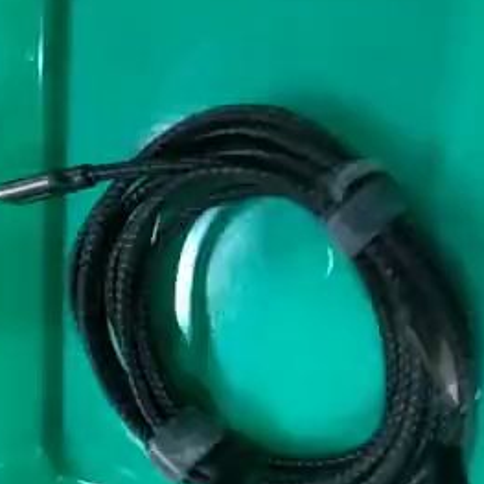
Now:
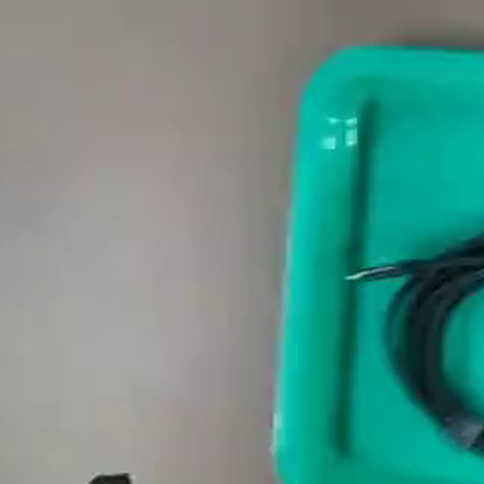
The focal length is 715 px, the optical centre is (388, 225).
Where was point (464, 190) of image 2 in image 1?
[193, 47]
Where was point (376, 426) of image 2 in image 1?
[94, 426]
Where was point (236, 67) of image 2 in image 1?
out of view
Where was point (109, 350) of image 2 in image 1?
out of view
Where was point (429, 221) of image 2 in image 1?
[147, 102]
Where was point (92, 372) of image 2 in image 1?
out of view
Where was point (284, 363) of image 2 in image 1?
out of view
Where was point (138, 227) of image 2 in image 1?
out of view
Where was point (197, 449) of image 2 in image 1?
out of view
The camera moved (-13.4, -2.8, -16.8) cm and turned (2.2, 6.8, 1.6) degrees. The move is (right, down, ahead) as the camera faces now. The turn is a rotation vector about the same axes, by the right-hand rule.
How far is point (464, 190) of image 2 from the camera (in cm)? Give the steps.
Match in image 1: (193, 47)
Lens distortion: small
Without the rotation = (193, 47) rotated by (-2.2, -6.8, -1.6) degrees = (96, 76)
Disparity in x = 96 - 464 = -368 px
Pixels from centre = 96 - 388 = -292 px
Depth = (focal length · move right - pixels from centre · move ahead) / disparity = (715 · (-13.4) - (-292) · (-16.8)) / (-368) = (-9581 - 4905.6) / (-368) = -14486.6 / (-368) = 39.4 cm
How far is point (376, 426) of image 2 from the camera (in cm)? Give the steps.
Match in image 1: (94, 426)
Lens distortion: small
Without the rotation = (94, 426) rotated by (-2.2, -6.8, -1.6) degrees = (-9, 479)
Disparity in x = -9 - 376 = -385 px
Pixels from centre = -9 - 388 = -397 px
Depth = (focal length · move right - pixels from centre · move ahead) / disparity = (715 · (-13.4) - (-397) · (-16.8)) / (-385) = (-9581 - 6669.6) / (-385) = -16250.6 / (-385) = 42.2 cm
